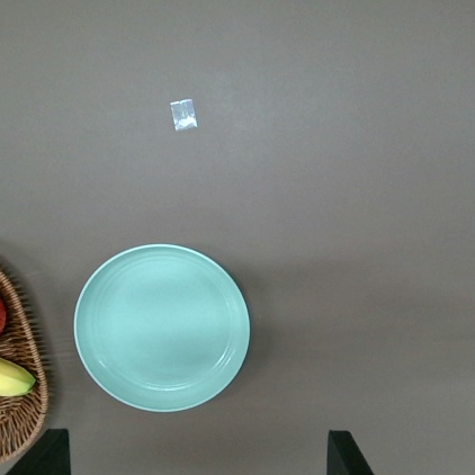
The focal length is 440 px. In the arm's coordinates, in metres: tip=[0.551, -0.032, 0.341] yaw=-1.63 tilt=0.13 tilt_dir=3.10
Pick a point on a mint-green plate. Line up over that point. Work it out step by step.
Mint-green plate: pixel (162, 317)
Spot straight below the gripper: (217, 266)
Gap right in the image: about -0.066 m
Gap up in the image: about -0.064 m
Image right, in the arm's axes = (cos(yaw), sin(yaw)) = (cos(-1.63), sin(-1.63)) = (-0.059, -0.998)
Image up, in the arm's axes = (-sin(yaw), cos(yaw)) = (0.998, -0.059)
Move = gap right * image right + gap up * image up = -0.066 * (-0.059, -0.998) + (-0.064) * (0.998, -0.059) = (-0.060, 0.070) m
Target = tip + move = (0.551, -0.032) + (-0.060, 0.070) = (0.491, 0.038) m
Distance to move = sqrt((-0.060)^2 + 0.070^2) = 0.092 m
Lined up to begin with (within 0.02 m)? 0.092 >= 0.02, so no
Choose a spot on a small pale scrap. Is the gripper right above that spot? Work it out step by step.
Small pale scrap: pixel (182, 109)
Spot straight below the gripper: (217, 266)
Gap right in the image: about -0.033 m
Gap up in the image: about 0.168 m
Image right, in the arm's axes = (cos(yaw), sin(yaw)) = (cos(-1.63), sin(-1.63)) = (-0.059, -0.998)
Image up, in the arm's axes = (-sin(yaw), cos(yaw)) = (0.998, -0.059)
Move = gap right * image right + gap up * image up = -0.033 * (-0.059, -0.998) + 0.168 * (0.998, -0.059) = (0.170, 0.023) m
Target = tip + move = (0.551, -0.032) + (0.170, 0.023) = (0.721, -0.009) m
Distance to move = sqrt(0.170^2 + 0.023^2) = 0.172 m
Lined up (within 0.02 m)? 0.172 >= 0.02, so no
